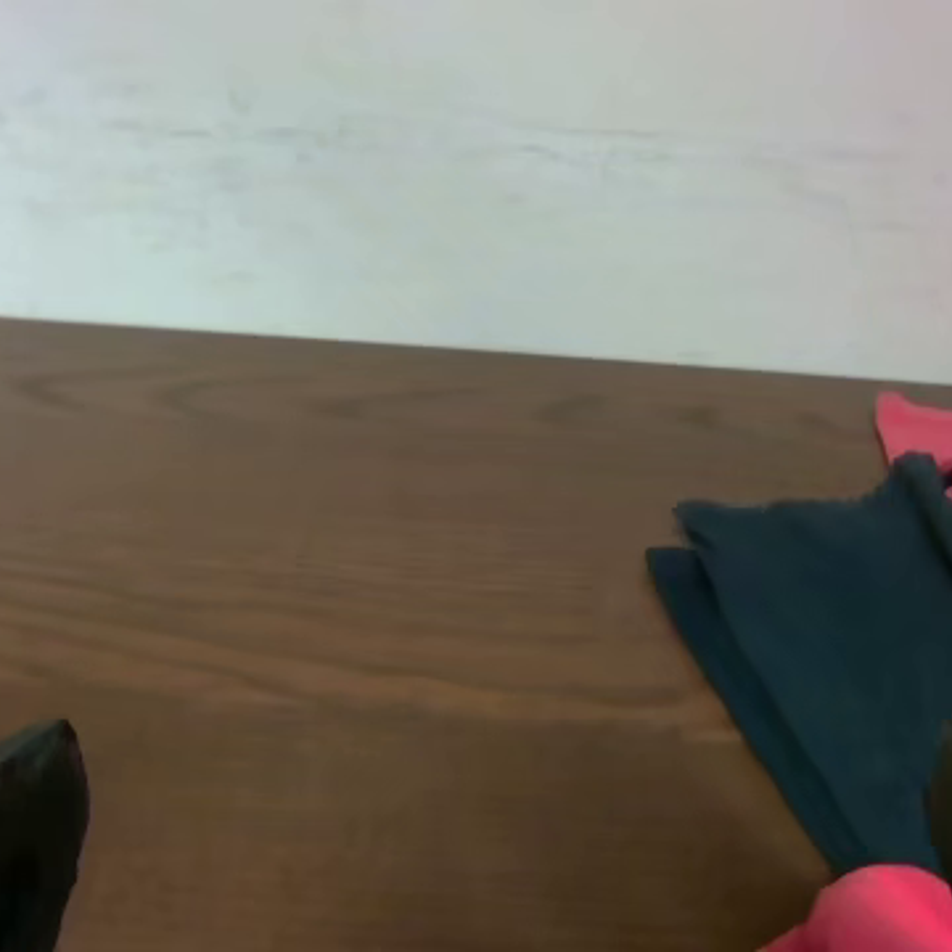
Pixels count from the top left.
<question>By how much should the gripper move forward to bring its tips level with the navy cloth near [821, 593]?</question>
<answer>23.8 cm</answer>
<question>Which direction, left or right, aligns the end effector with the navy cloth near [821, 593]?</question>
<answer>right</answer>
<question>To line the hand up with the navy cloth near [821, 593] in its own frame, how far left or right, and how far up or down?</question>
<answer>13.4 cm right and 12.6 cm down</answer>
